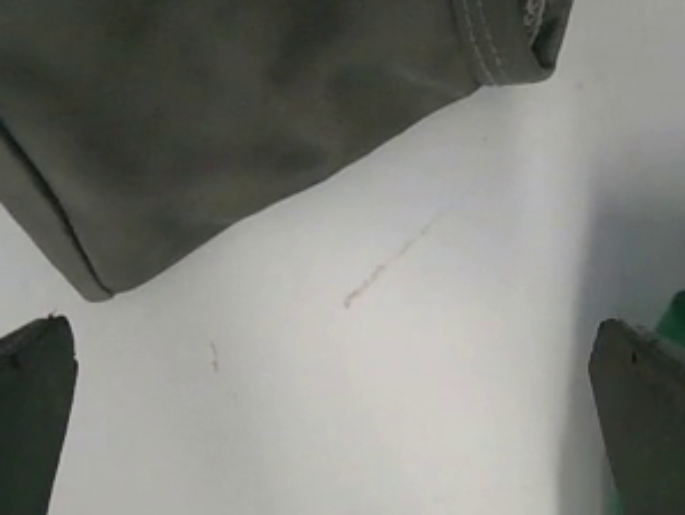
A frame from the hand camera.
[request] So how far away from us is the surface at (81, 474) in this picture? Answer in a sentence.
[reply] The camera is separated from the surface at (81, 474) by 9.9 inches.
[request] need distance the surface at (81, 474) to the surface at (467, 303)
Answer in a sentence.
[reply] The direct distance between the surface at (81, 474) and the surface at (467, 303) works out to 4.6 inches.
[request] The surface at (423, 148) from the surface at (529, 155), distance? Answer in a sentence.
[reply] Taking depth into account, the surface at (423, 148) and the surface at (529, 155) are 1.0 inches apart.
[request] What's the distance to the surface at (95, 326) from the camera position? Answer in a sentence.
[reply] Along the camera's viewing axis, the surface at (95, 326) is 9.1 inches out.
[request] Which has the larger distance to the camera, the surface at (333, 499) or the surface at (423, 148)? Answer in a sentence.
[reply] Given the surface at (333, 499) and the surface at (423, 148), the farther one from the lens is the surface at (333, 499).
[request] How far does the surface at (333, 499) sit from the surface at (95, 326)? Answer in a sentence.
[reply] The direct distance between the surface at (95, 326) and the surface at (333, 499) works out to 3.2 inches.
[request] distance camera the surface at (529, 155)
Answer in a sentence.
[reply] The z-distance from the camera to the surface at (529, 155) is 8.3 inches.
